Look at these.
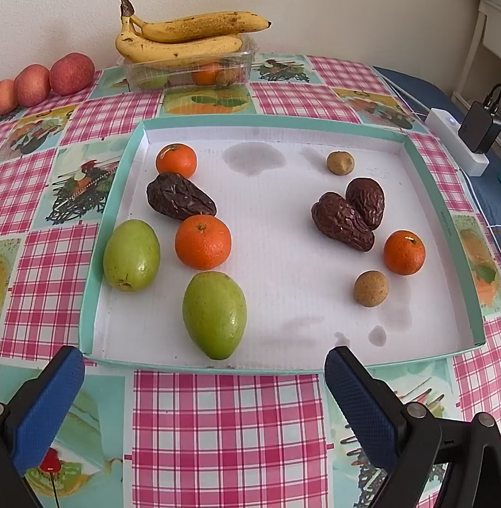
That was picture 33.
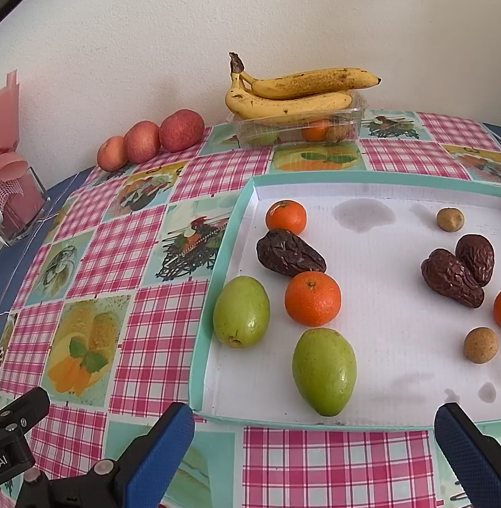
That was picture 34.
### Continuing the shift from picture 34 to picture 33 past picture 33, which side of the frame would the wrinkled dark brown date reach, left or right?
Left

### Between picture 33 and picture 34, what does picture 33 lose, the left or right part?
Left

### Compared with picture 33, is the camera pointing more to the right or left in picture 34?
Left

